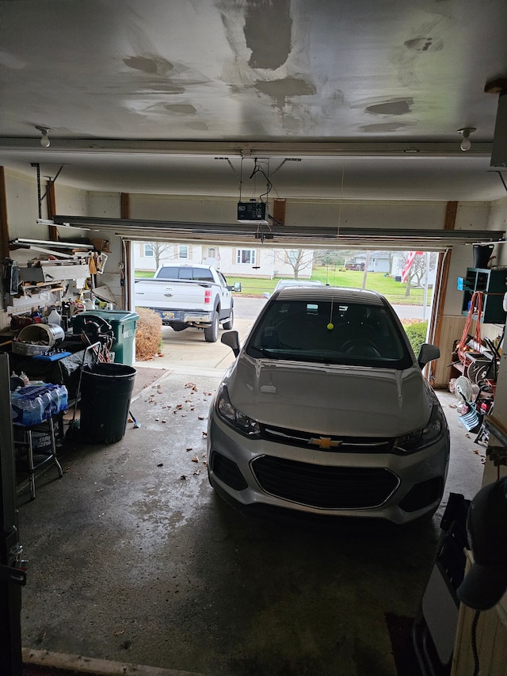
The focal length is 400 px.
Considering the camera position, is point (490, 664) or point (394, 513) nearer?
point (490, 664)

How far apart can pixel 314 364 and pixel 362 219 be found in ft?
15.7

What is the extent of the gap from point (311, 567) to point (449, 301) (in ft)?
20.3

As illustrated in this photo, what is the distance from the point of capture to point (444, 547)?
6.89ft

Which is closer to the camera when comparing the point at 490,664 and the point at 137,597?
the point at 490,664

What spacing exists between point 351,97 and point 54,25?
1.74 meters

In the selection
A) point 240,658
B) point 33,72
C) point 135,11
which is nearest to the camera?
point 135,11

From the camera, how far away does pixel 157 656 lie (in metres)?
2.05

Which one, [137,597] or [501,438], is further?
[137,597]

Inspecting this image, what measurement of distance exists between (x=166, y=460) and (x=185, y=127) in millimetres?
3192

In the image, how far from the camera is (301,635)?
2195 mm

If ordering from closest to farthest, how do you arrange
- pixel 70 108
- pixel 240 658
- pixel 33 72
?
pixel 240 658 < pixel 33 72 < pixel 70 108

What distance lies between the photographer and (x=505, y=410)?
2.02 m

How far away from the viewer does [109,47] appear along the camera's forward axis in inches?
81.8

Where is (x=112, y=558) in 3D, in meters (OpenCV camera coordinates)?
(-0.95, 1.49, 2.72)

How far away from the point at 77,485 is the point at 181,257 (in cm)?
2341

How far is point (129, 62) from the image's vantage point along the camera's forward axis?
225 cm

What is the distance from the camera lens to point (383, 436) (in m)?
2.59

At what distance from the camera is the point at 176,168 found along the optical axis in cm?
504

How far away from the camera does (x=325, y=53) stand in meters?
2.03

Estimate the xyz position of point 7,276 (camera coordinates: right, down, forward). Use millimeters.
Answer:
(-3379, -838, 5508)

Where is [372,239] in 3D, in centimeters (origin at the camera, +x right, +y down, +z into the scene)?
(210, -173, 707)

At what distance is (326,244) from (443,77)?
17.1 ft
